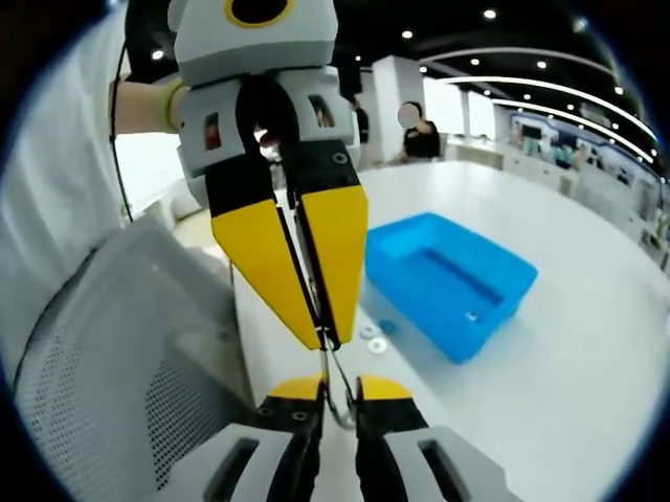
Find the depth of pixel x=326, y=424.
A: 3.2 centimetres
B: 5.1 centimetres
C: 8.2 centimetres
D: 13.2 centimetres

D

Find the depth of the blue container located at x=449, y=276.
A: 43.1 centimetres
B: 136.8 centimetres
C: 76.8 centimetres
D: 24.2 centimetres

D

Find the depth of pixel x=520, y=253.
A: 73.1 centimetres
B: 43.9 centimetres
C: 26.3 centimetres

C

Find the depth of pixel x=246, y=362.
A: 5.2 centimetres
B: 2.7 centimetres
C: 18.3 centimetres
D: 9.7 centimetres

C

